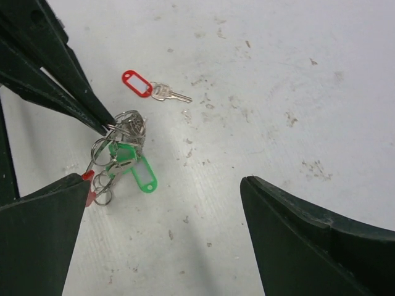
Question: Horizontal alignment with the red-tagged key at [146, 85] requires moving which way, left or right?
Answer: Left.

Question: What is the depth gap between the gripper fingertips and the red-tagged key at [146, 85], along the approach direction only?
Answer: Approx. 8.3 inches.

